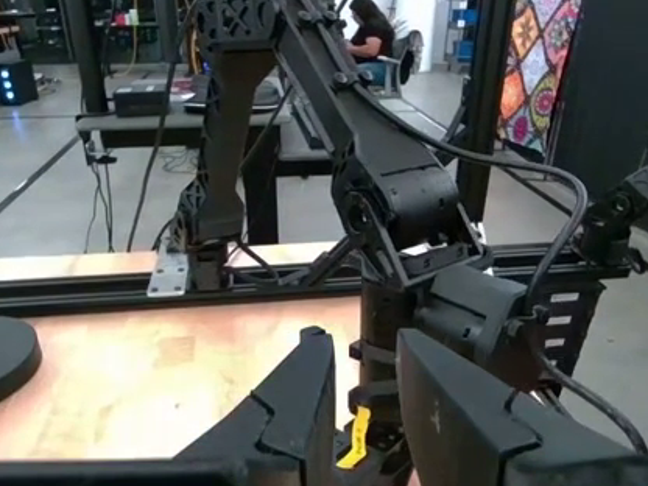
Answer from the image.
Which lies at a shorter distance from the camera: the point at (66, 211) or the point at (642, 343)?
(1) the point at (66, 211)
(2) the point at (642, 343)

2

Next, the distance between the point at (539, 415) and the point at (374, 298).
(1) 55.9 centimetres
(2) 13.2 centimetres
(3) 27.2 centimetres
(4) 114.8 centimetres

3

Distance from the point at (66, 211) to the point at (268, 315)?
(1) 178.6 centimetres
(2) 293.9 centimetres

2

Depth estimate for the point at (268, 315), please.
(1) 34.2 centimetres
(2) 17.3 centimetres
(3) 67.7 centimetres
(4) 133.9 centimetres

3

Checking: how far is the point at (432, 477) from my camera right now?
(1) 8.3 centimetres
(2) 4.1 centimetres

1

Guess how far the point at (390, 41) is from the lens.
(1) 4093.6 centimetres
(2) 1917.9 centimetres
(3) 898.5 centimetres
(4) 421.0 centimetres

4

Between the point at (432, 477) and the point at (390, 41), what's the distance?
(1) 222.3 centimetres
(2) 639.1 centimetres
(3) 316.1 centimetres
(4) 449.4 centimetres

4

